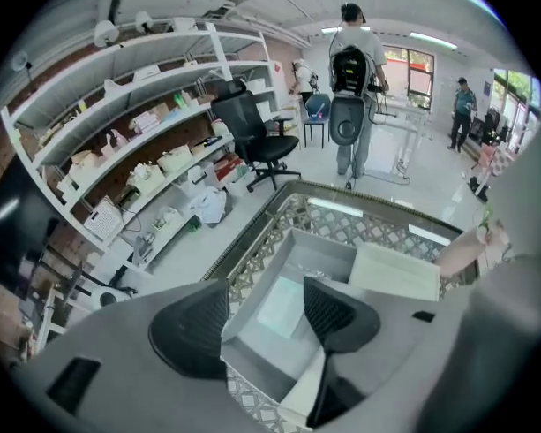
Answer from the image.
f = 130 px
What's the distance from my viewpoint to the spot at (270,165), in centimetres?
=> 146.7 centimetres
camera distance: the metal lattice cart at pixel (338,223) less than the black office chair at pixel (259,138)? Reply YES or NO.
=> YES
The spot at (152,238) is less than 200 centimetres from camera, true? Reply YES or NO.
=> YES
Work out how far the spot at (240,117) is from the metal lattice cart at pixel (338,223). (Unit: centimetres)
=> 138.7 centimetres
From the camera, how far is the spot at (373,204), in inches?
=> 12.4 inches
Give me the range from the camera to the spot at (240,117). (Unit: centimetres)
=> 113.8 centimetres
